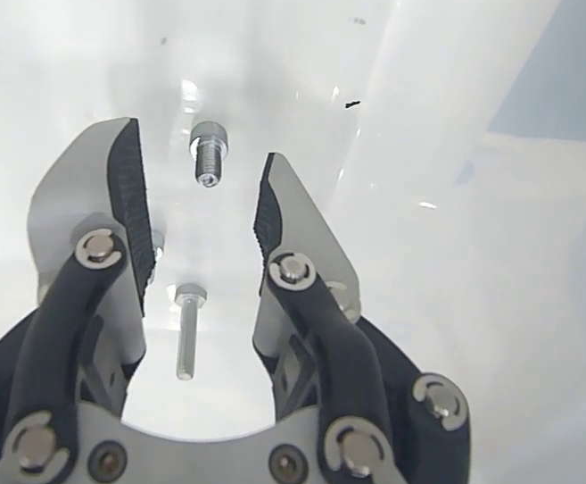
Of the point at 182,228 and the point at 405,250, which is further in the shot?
the point at 405,250

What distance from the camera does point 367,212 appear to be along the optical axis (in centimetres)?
17.4

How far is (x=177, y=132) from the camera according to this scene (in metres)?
0.134

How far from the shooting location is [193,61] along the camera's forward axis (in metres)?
0.115

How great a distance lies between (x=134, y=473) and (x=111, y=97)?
0.337 ft

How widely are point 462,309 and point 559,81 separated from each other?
130 mm

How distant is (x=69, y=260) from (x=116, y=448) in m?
0.037

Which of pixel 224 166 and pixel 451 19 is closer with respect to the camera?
pixel 451 19

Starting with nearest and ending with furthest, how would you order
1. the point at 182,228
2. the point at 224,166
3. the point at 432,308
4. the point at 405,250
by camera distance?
1. the point at 224,166
2. the point at 182,228
3. the point at 405,250
4. the point at 432,308

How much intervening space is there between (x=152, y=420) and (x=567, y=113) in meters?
0.323

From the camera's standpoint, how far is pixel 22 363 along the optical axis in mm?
67

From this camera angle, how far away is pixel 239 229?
17.4 cm

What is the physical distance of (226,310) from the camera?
21.9 centimetres

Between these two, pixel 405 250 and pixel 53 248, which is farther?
pixel 405 250

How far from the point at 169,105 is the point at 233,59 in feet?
0.084

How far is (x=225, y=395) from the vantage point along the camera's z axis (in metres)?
0.305

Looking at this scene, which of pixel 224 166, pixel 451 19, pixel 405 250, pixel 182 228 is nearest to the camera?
pixel 451 19

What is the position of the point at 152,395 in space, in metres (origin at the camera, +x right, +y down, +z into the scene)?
(-0.096, 0.106, 0.299)

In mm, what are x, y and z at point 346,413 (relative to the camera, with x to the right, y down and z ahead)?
(8, 25, 72)

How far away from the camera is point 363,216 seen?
0.175 meters

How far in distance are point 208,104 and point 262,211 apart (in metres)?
0.041

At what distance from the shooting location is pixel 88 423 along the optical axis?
64mm

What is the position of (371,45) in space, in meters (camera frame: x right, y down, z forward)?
(0.023, -0.055, 0.120)
